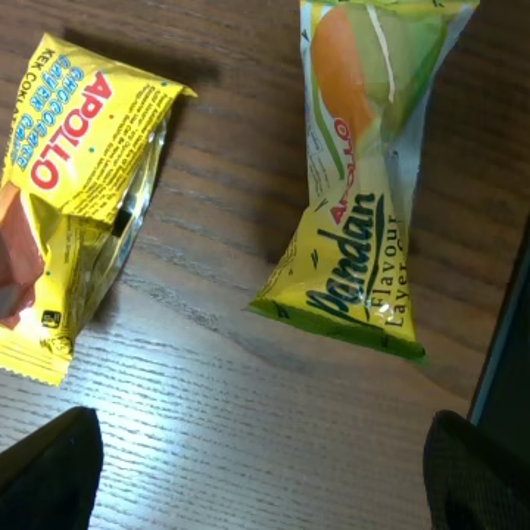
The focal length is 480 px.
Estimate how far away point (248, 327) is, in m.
0.179
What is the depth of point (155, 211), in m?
0.174
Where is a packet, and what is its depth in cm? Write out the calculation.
Position in the image: (15, 304)
Endpoints: (1, 189), (131, 243)
Apparent span = sqrt((131 - 1)^2 + (243 - 189)^2) = 141 px
Real span: about 4.5 cm
Depth = focal length * real span / apparent span = 480 * 4.5 / 141 = 15.3 cm
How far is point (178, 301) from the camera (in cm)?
17.8
